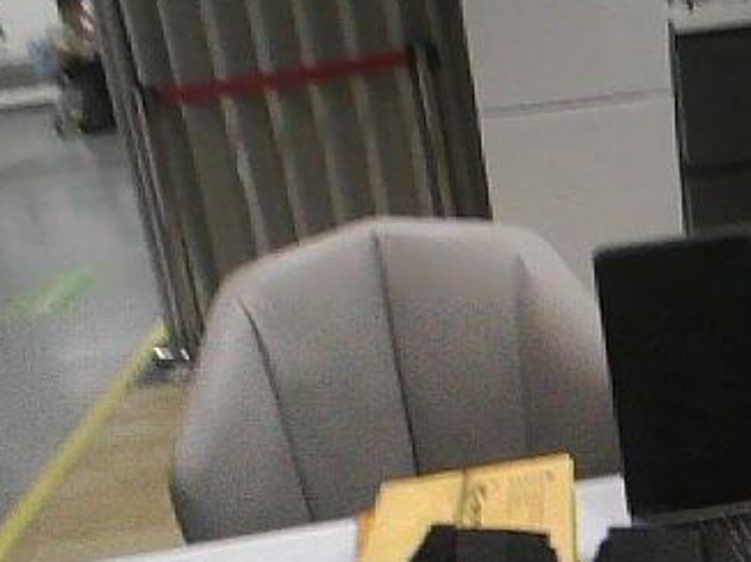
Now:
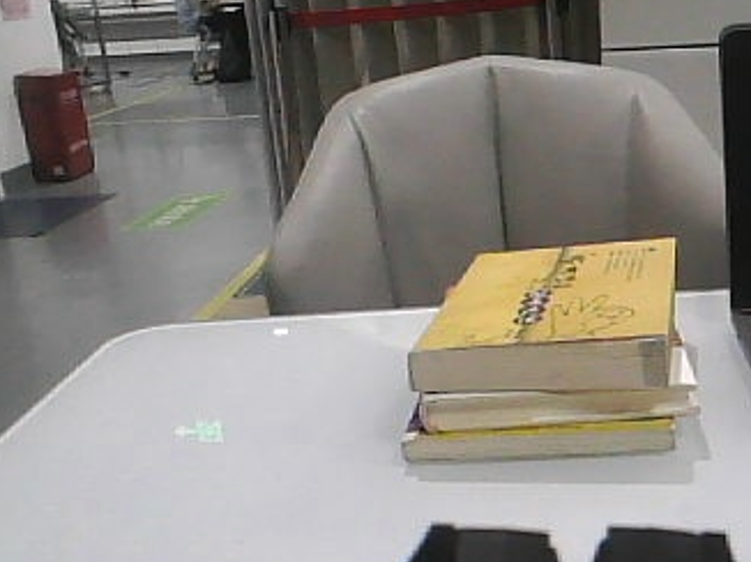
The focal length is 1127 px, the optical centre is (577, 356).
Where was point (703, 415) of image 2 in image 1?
out of view
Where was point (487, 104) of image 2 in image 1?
[375, 272]
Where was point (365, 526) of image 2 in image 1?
out of view
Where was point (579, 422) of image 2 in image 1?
out of view
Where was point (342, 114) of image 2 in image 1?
[230, 298]
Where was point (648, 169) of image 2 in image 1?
[537, 330]
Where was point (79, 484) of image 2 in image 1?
out of view
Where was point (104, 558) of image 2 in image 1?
out of view
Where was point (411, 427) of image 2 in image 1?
out of view
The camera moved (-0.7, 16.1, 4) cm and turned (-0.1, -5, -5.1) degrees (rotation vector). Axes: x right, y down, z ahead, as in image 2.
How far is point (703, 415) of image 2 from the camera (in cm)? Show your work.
Match in image 1: out of view, so can't triangulate
Depth ≈ 67.6 cm
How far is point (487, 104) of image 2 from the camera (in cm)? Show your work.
Match in image 1: (375, 272)
Lens distortion: small
With the camera's turn undone = (375, 272) rotated by (0.1, 5, 5.1) degrees = (483, 258)
Parallax in y = 258 - 104 = 154 px
Pixels from centre = 258 - 356 = -98 px
Depth = (focal length × move down - pixels from centre × move ahead) / parallax = (1127 × 16.1 - (-98) × 4) / 154 = (18144.7 - (-392)) / 154 = 18536.7 / 154 = 120.4 cm
